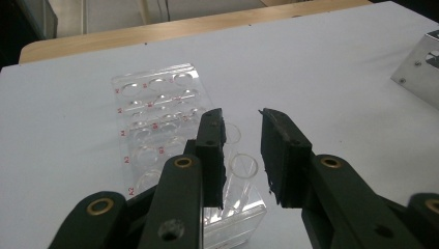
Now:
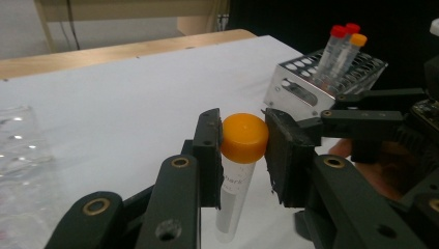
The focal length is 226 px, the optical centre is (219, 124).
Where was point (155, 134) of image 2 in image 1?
[278, 102]
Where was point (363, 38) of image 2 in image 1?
out of view
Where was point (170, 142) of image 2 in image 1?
[293, 112]
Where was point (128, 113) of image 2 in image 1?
[249, 80]
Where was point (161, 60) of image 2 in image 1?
[272, 28]
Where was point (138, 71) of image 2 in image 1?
[252, 38]
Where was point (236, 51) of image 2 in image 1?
[351, 19]
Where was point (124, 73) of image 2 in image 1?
[240, 40]
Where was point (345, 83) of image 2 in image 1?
out of view
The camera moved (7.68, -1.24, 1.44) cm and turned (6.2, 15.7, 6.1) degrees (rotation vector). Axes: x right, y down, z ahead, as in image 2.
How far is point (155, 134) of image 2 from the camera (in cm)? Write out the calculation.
Match in image 1: (278, 102)
Lens distortion: small
With the camera's turn undone = (278, 102) rotated by (-6.2, -15.7, -6.1) degrees = (213, 124)
Parallax in x = 213 − 155 = 58 px
Pixels from centre = 213 − 219 = -6 px
Depth = (focal length × move right − pixels from centre × move ahead) / parallax = (226 × 7.68 − (-6) × 1.44) / 58 = (1735.68 − (-8.64)) / 58 = 1744.32 / 58 = 30.1 cm
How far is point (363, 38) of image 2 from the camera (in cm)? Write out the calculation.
Match in image 1: out of view, so can't triangulate
Depth ≈ 33.6 cm
